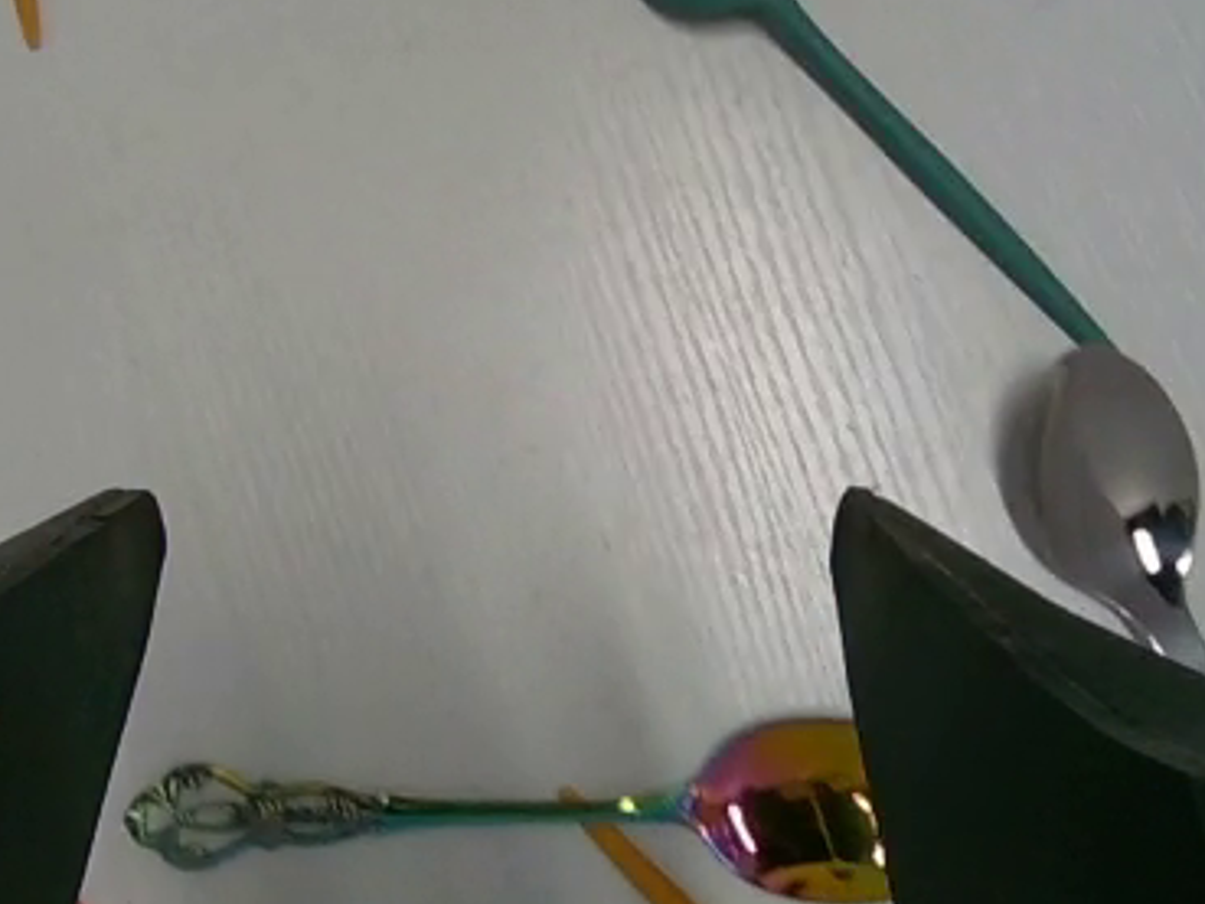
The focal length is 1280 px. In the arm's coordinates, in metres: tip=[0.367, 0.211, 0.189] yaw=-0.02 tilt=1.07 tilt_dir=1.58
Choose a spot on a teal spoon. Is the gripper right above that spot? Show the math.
Teal spoon: at (840, 70)
Going straight down, the gripper lands at: (561, 577)
Error right in the picture ≈ 0.071 m
Error up in the picture ≈ 0.129 m
Picture right, in the arm's axes = (cos(yaw), sin(yaw)) = (cos(-0.02), sin(-0.02)) = (1.000, -0.020)
Picture up, in the arm's axes = (-sin(yaw), cos(yaw)) = (0.020, 1.000)
Move = error right × picture right + error up × picture up = 0.071 × (1.000, -0.020) + 0.129 × (0.020, 1.000) = (0.074, 0.128) m
Target = tip + move = (0.367, 0.211) + (0.074, 0.128) = (0.441, 0.339) m
Distance to move = √(0.074² + 0.128²) = 0.148 m
Lined up (within 0.02 m)? 0.148 ≥ 0.02, so no
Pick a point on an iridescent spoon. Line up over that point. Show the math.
Iridescent spoon: at (576, 807)
Going straight down, the gripper lands at: (561, 577)
Error right in the picture ≈ 0.004 m
Error up in the picture ≈ -0.055 m
Picture right, in the arm's axes = (cos(yaw), sin(yaw)) = (cos(-0.02), sin(-0.02)) = (1.000, -0.020)
Picture up, in the arm's axes = (-sin(yaw), cos(yaw)) = (0.020, 1.000)
Move = error right × picture right + error up × picture up = 0.004 × (1.000, -0.020) + (-0.055) × (0.020, 1.000) = (0.003, -0.055) m
Target = tip + move = (0.367, 0.211) + (0.003, -0.055) = (0.370, 0.156) m
Distance to move = √(0.003² + (-0.055)²) = 0.055 m
Lined up to begin with (within 0.02 m)? 0.055 ≥ 0.02, so no
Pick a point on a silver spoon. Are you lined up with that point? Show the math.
Silver spoon: at (1108, 478)
Going straight down, the gripper lands at: (561, 577)
Error right in the picture ≈ 0.129 m
Error up in the picture ≈ 0.024 m
Picture right, in the arm's axes = (cos(yaw), sin(yaw)) = (cos(-0.02), sin(-0.02)) = (1.000, -0.020)
Picture up, in the arm's axes = (-sin(yaw), cos(yaw)) = (0.020, 1.000)
Move = error right × picture right + error up × picture up = 0.129 × (1.000, -0.020) + 0.024 × (0.020, 1.000) = (0.129, 0.021) m
Target = tip + move = (0.367, 0.211) + (0.129, 0.021) = (0.496, 0.232) m
Distance to move = √(0.129² + 0.021²) = 0.131 m
Lined up (within 0.02 m)? 0.131 ≥ 0.02, so no
